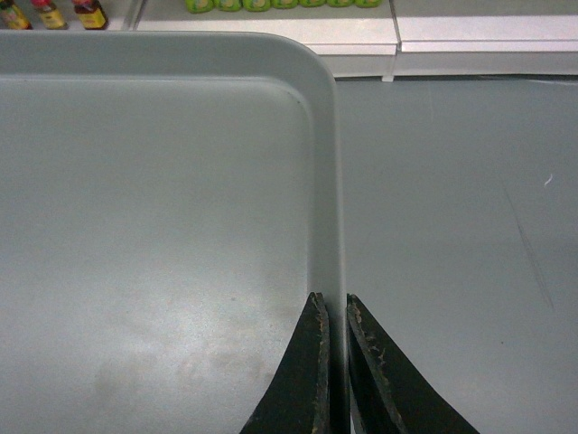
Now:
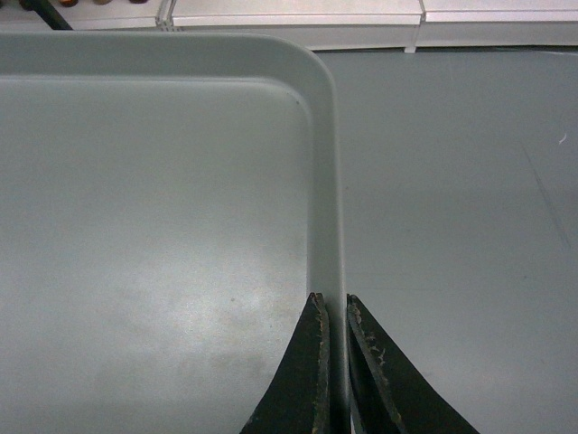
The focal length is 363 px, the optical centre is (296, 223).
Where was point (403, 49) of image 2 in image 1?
[380, 78]
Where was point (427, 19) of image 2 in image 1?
[403, 49]
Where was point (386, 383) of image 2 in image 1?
on the gripper
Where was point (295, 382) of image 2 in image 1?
on the gripper
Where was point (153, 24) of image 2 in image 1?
hidden
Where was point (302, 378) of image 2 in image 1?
on the gripper
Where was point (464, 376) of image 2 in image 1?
out of view
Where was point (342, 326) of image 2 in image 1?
on the gripper
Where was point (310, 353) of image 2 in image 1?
on the gripper
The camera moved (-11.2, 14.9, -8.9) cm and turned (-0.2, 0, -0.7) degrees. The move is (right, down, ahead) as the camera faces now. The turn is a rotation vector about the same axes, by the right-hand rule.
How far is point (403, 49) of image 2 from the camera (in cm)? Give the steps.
In image 1: (380, 78)
Lens distortion: small
Corrected for the turn = (380, 78) rotated by (0.2, 0, 0.7) degrees = (382, 78)
Disparity in y = 78 - 49 = 29 px
Pixels from centre = 78 - 223 = -145 px
Depth = (focal length * move down - pixels from centre * move ahead) / disparity = (363 * 14.9 - (-145) * (-8.9)) / 29 = (5408.7 - 1290.5) / 29 = 4118.2 / 29 = 142.0 cm
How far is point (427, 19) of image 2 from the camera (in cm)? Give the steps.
In image 1: (403, 49)
Lens distortion: small
Corrected for the turn = (403, 49) rotated by (0.2, 0, 0.7) degrees = (405, 49)
Disparity in y = 49 - 19 = 30 px
Pixels from centre = 49 - 223 = -174 px
Depth = (focal length * move down - pixels from centre * move ahead) / disparity = (363 * 14.9 - (-174) * (-8.9)) / 30 = (5408.7 - 1548.6) / 30 = 3860.1 / 30 = 128.7 cm
